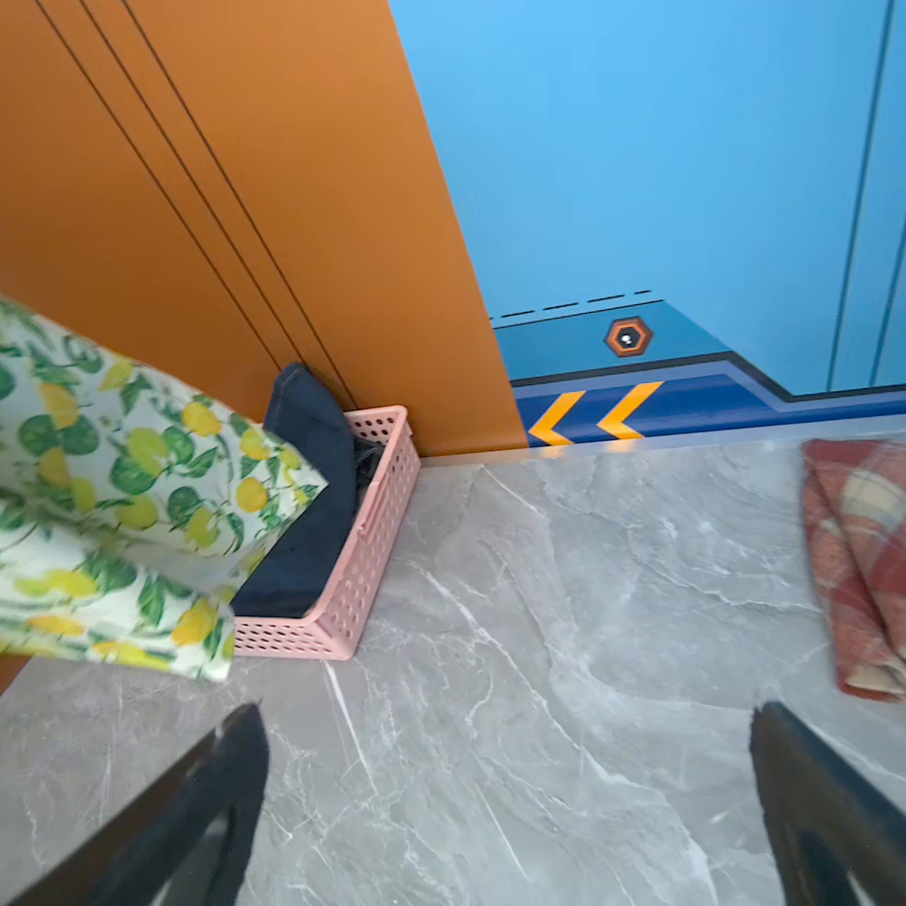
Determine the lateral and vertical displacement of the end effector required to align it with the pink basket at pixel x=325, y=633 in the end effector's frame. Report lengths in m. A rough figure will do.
Left: 0.15 m, down: 0.24 m.
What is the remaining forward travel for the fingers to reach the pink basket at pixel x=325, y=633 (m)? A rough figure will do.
0.26 m.
